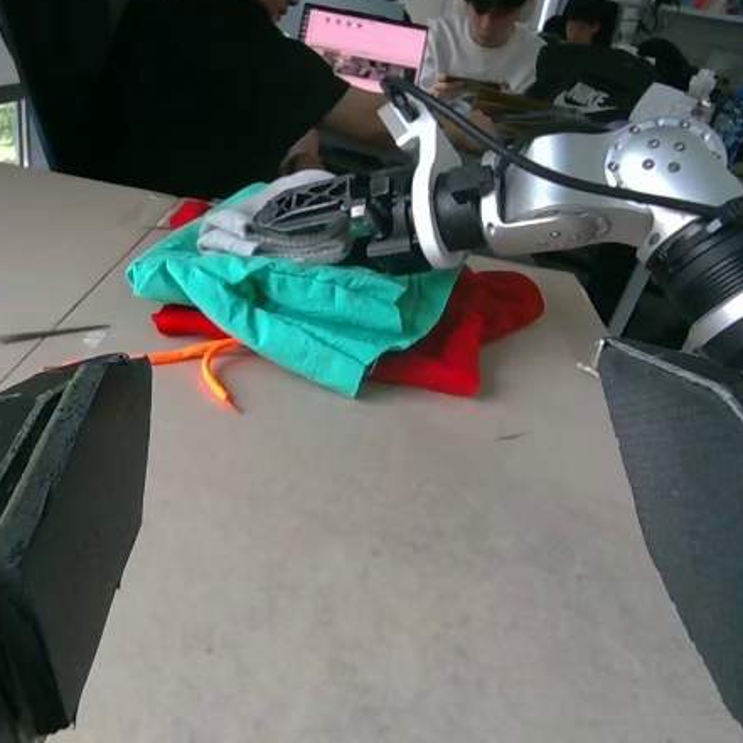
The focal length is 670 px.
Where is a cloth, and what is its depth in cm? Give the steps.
Pixel: (322, 320)
Edges: (130, 282), (423, 336)
Size in pixels = √((423 − 130)² + (336 − 282)²) = 298 px
True size ≈ 17.7 cm
Distance from the camera = focal length × true size / size in pixels = 670 × 17.7 / 298 = 39.8 cm
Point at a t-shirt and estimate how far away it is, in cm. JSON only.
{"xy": [194, 53], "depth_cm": 92.4}
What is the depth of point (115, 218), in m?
0.569
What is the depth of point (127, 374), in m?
0.090
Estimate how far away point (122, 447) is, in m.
0.087
